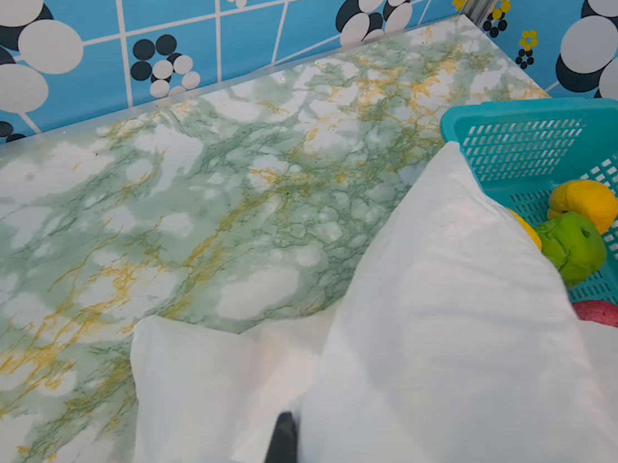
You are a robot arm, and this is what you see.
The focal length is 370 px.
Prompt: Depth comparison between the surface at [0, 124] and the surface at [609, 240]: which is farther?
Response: the surface at [609, 240]

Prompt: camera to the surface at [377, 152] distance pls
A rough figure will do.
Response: ~47 centimetres

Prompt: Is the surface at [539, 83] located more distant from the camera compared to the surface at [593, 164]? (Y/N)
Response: Y

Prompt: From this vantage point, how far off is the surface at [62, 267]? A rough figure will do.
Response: ~33 centimetres

